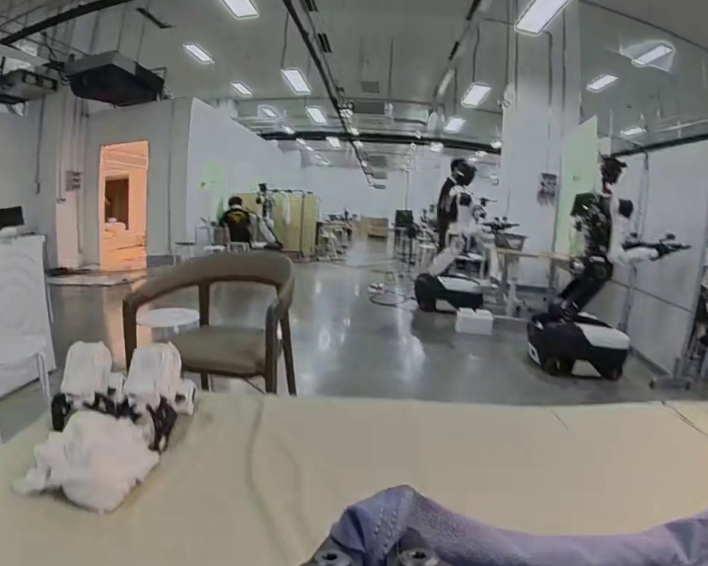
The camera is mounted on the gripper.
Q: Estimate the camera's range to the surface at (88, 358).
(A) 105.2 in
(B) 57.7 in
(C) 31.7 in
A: (C) 31.7 in
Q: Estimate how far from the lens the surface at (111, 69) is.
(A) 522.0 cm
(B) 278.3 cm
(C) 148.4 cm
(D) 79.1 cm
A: (A) 522.0 cm
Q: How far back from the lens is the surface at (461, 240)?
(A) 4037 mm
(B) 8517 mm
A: (A) 4037 mm
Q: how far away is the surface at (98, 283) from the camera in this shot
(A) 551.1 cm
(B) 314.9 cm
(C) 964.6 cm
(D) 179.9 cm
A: (A) 551.1 cm
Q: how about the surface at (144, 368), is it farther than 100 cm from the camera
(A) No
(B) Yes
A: (A) No
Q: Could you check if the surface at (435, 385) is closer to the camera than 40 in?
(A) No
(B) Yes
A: (A) No
